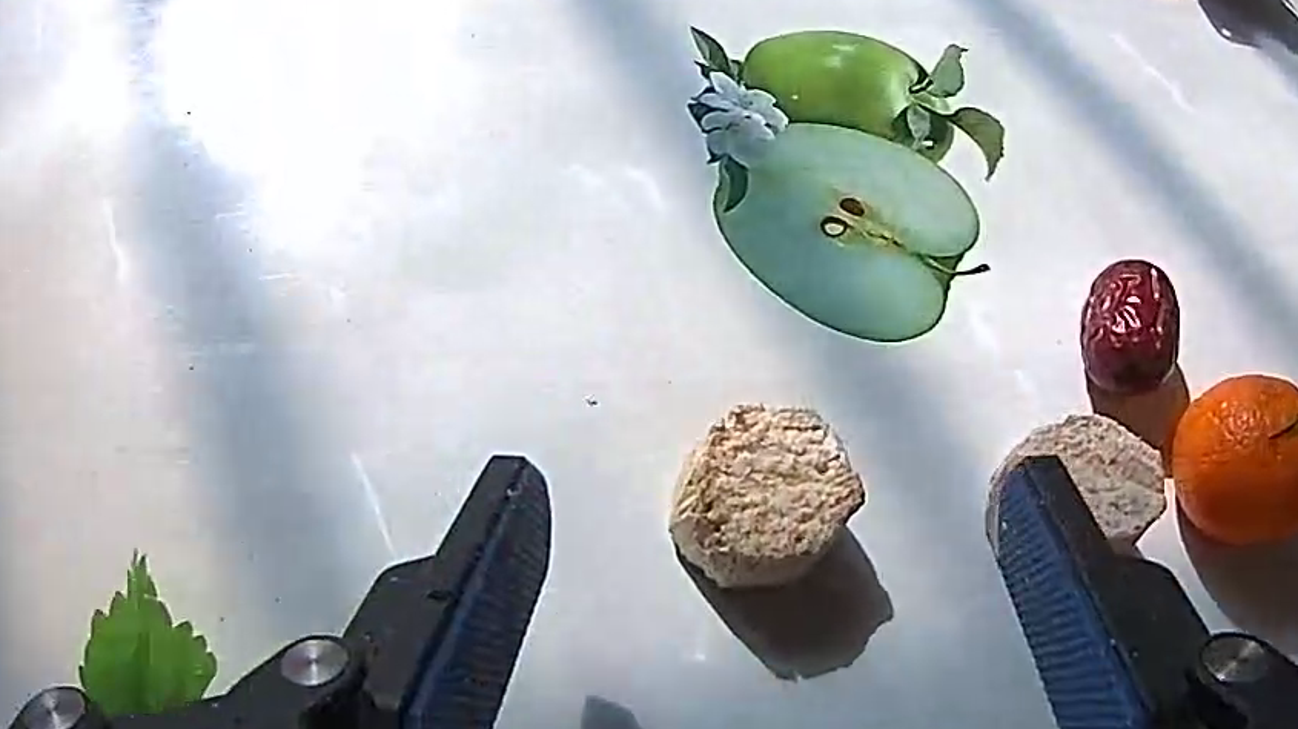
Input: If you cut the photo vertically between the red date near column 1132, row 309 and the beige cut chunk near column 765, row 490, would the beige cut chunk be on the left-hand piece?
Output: yes
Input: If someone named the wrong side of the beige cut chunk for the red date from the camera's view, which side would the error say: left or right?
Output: left
